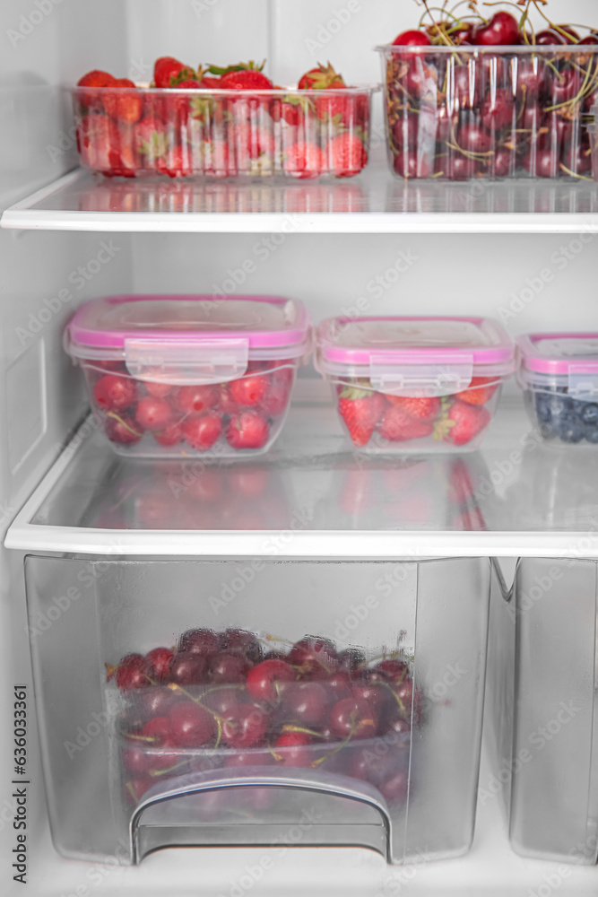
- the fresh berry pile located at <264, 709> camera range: 82.4 centimetres.
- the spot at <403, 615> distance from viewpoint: 81.5 centimetres.
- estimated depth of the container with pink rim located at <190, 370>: 84.4 centimetres.
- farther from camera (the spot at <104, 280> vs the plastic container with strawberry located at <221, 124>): The spot at <104, 280>.
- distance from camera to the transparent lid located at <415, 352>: 85.1 centimetres.
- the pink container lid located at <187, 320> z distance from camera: 88.5 centimetres.
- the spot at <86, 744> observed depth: 82.3 centimetres.
